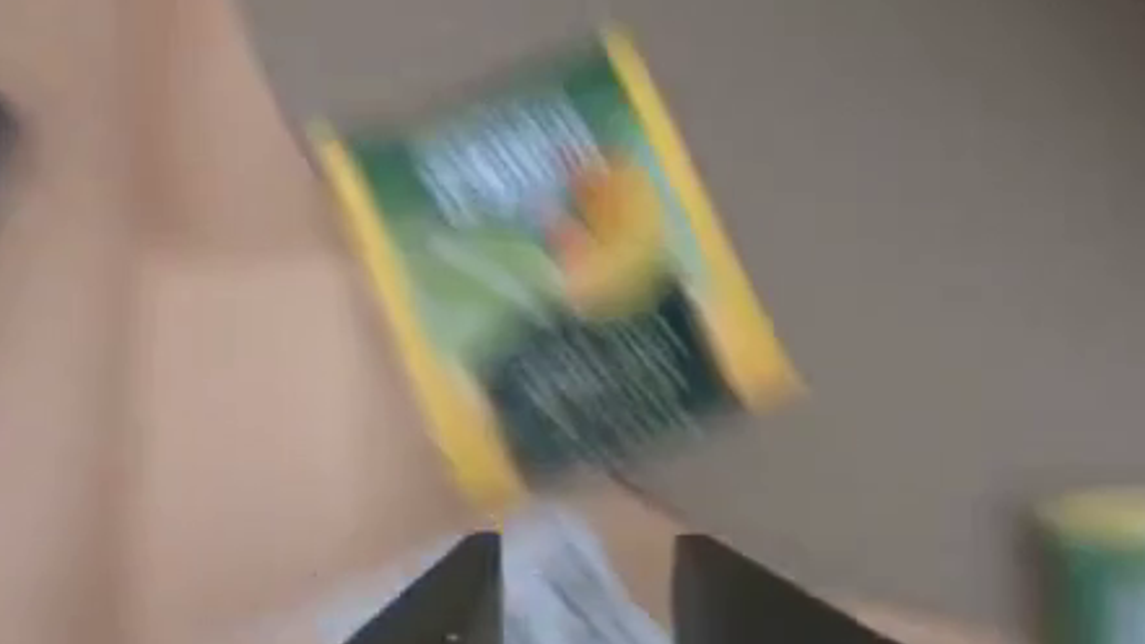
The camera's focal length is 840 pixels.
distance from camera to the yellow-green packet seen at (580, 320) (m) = 0.157
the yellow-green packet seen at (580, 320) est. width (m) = 0.066
